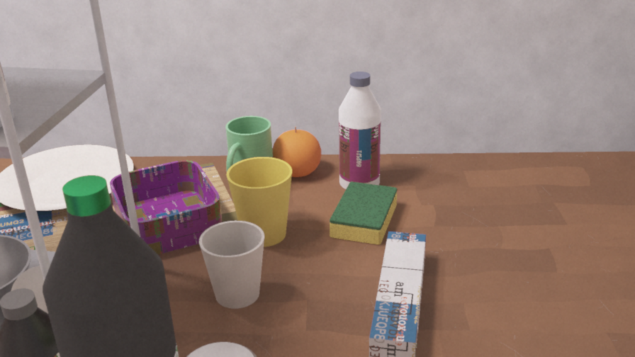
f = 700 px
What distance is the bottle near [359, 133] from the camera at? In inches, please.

40.8

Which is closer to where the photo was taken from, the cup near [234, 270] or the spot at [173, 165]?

cup near [234, 270]

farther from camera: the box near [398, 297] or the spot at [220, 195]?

spot at [220, 195]

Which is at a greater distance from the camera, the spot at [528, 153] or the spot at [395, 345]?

spot at [528, 153]

